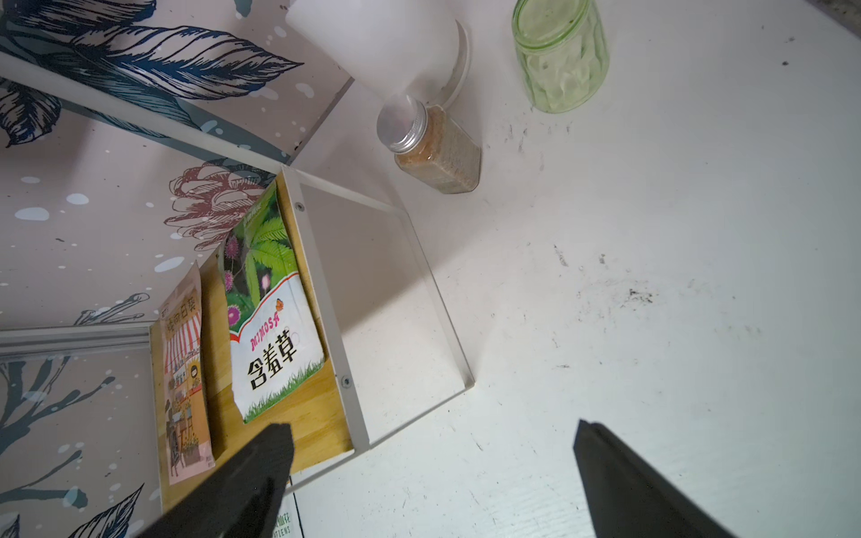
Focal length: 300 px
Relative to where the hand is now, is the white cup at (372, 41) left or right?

Pretty sure it's left.

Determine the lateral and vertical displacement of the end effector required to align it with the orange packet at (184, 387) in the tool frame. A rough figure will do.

The sideways and vertical offset from the gripper's axis to the orange packet at (184, 387) is 24 centimetres left and 14 centimetres down.

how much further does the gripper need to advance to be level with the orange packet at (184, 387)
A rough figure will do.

Roughly 15 centimetres.

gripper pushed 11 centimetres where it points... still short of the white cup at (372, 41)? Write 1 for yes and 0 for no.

1

